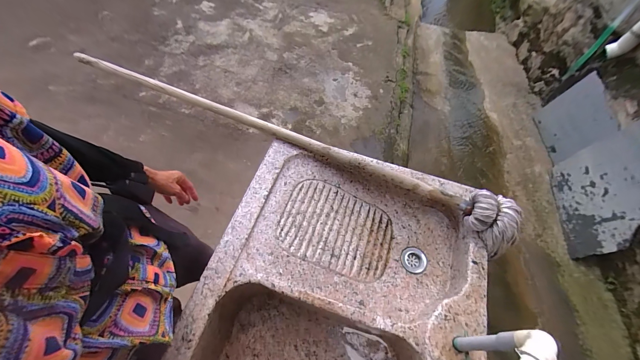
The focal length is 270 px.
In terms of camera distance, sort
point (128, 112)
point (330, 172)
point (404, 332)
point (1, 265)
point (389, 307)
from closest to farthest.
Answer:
point (1, 265) < point (404, 332) < point (389, 307) < point (330, 172) < point (128, 112)

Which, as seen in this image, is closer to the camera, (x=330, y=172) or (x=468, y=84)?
(x=330, y=172)

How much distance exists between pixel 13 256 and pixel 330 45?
1.892 m

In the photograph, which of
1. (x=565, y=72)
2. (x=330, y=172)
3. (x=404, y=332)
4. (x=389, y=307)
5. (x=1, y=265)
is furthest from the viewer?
(x=565, y=72)

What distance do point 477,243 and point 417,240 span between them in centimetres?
13.0

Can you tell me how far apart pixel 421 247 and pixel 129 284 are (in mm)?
590

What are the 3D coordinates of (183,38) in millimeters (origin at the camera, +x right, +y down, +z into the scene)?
(-880, -913, 1734)

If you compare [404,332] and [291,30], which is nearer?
[404,332]

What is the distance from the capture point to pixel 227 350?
0.638 metres

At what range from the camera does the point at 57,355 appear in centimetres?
21.4

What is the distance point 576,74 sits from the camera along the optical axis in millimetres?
1670

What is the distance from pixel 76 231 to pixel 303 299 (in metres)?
0.394

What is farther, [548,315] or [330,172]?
[548,315]

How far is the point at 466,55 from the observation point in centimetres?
210.4

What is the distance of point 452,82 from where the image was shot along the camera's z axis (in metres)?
1.990

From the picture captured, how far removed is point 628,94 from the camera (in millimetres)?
1363

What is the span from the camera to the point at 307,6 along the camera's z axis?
2016 millimetres

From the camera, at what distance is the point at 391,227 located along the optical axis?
678 mm

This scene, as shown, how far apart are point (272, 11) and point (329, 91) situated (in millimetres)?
690

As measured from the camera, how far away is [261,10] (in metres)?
1.867

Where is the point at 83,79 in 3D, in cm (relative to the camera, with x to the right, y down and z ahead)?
(-139.5, -59.5, 158.9)

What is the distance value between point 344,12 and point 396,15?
70.3cm

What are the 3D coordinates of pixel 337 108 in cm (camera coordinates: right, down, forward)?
(10.8, -44.9, 168.3)
